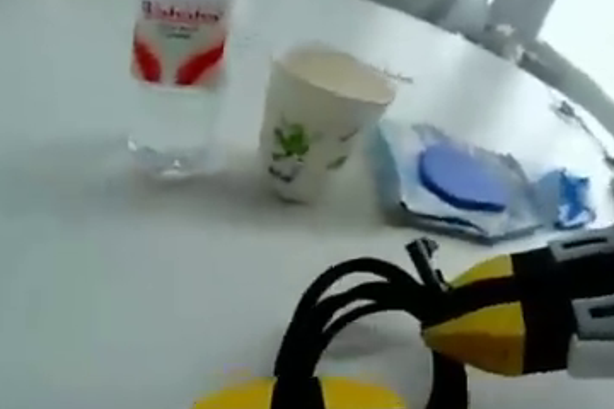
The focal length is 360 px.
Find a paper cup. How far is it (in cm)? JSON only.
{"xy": [324, 97], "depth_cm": 16.7}
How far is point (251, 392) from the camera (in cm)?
9.3
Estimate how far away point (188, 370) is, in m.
0.140
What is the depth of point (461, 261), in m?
0.234
